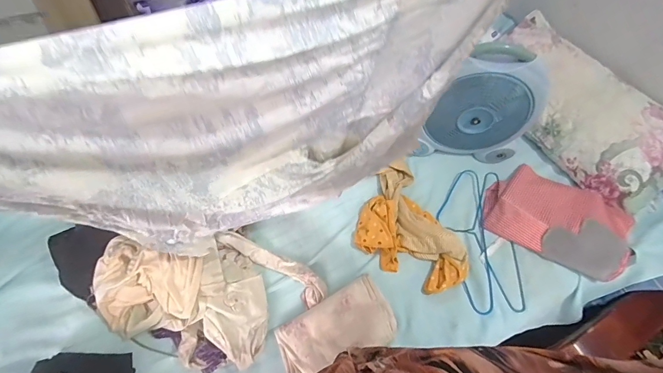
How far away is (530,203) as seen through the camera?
0.945 m

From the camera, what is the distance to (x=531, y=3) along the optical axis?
116.9 centimetres

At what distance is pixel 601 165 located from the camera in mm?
932

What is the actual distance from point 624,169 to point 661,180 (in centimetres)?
9.3

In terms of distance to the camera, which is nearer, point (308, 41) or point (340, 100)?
point (308, 41)

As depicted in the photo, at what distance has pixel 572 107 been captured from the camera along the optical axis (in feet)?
3.247

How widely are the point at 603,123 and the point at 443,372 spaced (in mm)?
1018

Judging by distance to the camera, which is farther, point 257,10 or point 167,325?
point 167,325

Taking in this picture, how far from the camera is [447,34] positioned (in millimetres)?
352

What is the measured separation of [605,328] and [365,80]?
2.871 feet

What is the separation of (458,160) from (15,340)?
4.040 ft

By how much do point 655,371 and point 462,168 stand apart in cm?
85.5

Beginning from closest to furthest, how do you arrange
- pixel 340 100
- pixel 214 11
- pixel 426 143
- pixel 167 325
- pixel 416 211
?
pixel 214 11, pixel 340 100, pixel 167 325, pixel 416 211, pixel 426 143

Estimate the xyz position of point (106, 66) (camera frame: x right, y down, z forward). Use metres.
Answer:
(-0.169, -0.090, 0.255)

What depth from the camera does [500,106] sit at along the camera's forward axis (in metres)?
0.862

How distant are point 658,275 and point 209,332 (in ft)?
3.665

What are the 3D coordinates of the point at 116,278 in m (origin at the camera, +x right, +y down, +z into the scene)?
(-0.494, 0.211, 0.796)

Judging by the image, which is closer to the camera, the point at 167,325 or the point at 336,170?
the point at 336,170

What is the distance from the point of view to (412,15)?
0.312 metres

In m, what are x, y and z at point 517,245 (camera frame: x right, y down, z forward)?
(0.497, 0.158, 0.912)

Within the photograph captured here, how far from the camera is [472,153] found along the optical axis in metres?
1.072

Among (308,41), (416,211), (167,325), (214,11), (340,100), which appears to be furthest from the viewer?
(416,211)

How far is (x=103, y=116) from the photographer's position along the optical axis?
301mm
